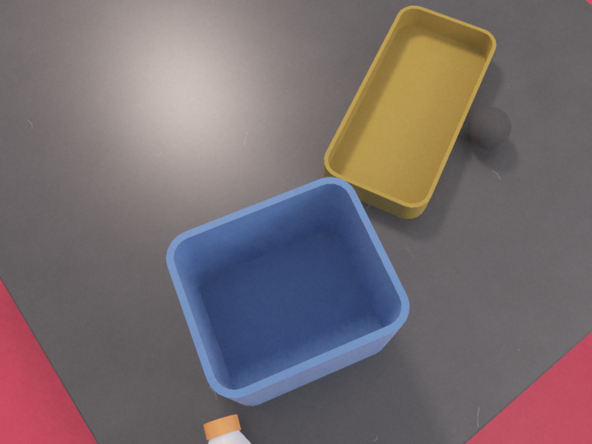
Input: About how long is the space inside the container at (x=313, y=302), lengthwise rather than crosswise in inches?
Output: 5.9
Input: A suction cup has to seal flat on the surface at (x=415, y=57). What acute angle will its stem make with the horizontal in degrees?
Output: 90
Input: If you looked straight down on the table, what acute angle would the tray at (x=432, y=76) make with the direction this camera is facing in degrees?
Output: 29
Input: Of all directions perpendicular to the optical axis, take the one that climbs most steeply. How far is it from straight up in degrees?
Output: 69
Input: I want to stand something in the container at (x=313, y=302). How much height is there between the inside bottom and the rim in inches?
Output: 4.6
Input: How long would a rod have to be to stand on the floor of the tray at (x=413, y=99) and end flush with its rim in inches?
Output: 1.1
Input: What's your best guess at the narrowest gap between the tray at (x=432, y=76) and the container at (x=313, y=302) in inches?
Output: 1.6
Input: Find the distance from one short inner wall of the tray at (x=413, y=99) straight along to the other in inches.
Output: 8.8
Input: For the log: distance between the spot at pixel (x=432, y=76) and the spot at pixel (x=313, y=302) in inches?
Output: 11.5
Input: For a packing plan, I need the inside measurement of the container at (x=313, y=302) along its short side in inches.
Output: 4.9
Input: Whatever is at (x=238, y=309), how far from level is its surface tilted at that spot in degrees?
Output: 0
